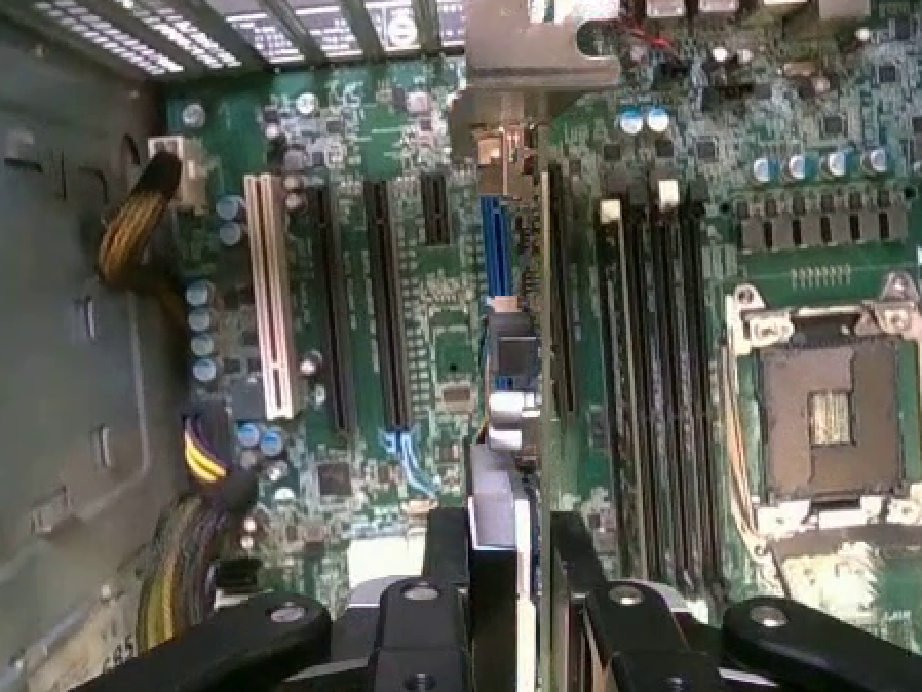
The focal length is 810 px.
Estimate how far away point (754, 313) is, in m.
0.29
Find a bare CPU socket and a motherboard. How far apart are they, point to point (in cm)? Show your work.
Bare CPU socket: pixel (840, 405), depth ≈ 29.1 cm
Motherboard: pixel (775, 157), depth ≈ 28.8 cm
Gap in the image plane ≈ 9.3 cm
Depth gap = 29.1 − 28.8 = 0.3 cm
Straight-line distance = √(gap in the image plane² + depth gap²) = √(9.3² + 0.3²) = 9.3 cm
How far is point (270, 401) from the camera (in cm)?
28.2
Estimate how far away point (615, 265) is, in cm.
28.9
